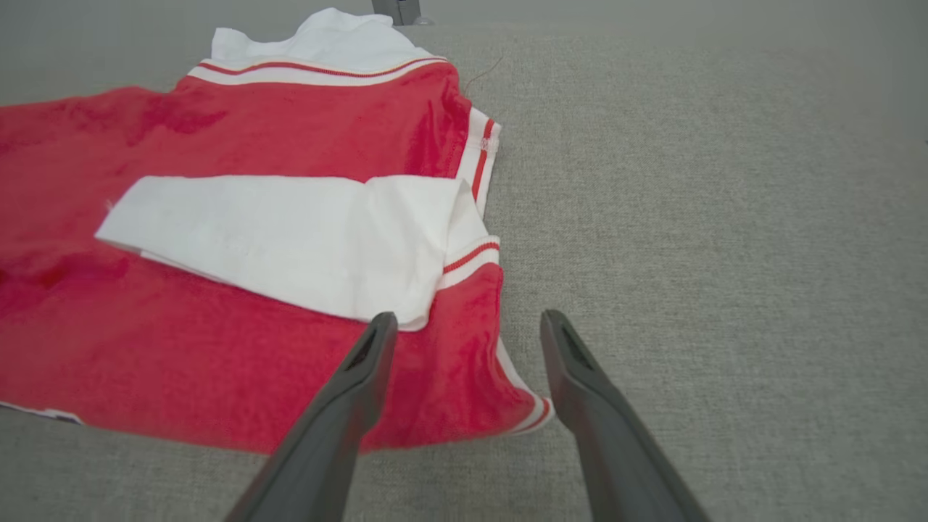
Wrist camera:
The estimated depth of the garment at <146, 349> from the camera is 0.131 m.
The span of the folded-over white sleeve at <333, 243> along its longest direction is 0.126 m.
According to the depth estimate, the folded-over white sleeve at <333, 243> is 0.136 m from the camera.
